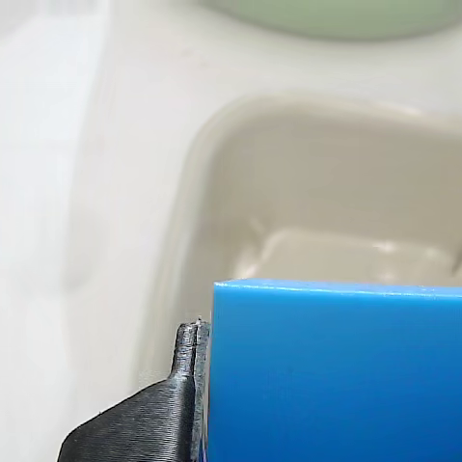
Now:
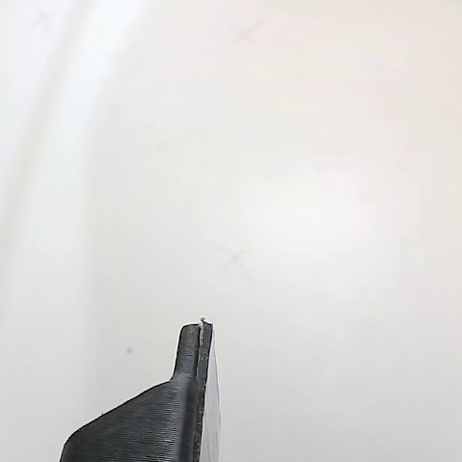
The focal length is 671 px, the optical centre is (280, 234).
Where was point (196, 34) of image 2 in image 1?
out of view
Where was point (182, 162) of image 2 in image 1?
out of view
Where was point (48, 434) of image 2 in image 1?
out of view
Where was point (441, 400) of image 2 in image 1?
out of view
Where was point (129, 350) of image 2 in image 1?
out of view
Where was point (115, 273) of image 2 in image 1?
out of view
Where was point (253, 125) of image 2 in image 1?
out of view
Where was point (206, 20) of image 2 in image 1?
out of view
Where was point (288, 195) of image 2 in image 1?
out of view
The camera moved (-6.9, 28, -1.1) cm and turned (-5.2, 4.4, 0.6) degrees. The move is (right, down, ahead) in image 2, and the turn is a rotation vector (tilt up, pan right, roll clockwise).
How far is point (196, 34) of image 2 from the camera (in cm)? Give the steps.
Same point in image 1: out of view, so can't triangulate
Estimated depth ≈ 29.9 cm
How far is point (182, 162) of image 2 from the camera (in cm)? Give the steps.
Same point in image 1: out of view, so can't triangulate
Estimated depth ≈ 27.0 cm
